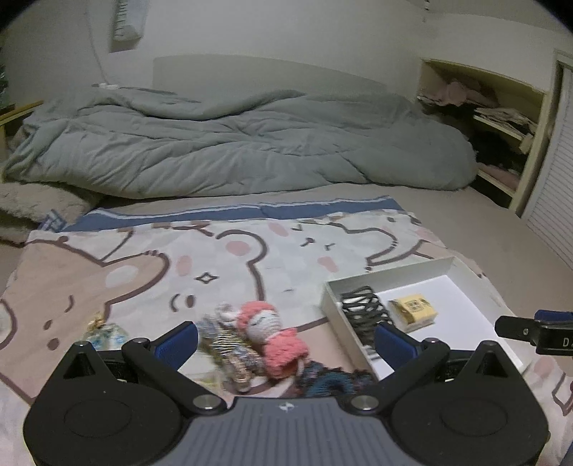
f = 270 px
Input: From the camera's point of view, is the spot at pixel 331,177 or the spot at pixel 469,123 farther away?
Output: It's the spot at pixel 469,123.
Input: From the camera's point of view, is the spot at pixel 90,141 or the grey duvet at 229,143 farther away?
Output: It's the grey duvet at 229,143.
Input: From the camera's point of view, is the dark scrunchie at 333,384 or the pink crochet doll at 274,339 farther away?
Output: It's the pink crochet doll.
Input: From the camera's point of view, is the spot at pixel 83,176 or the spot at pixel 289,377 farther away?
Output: It's the spot at pixel 83,176.
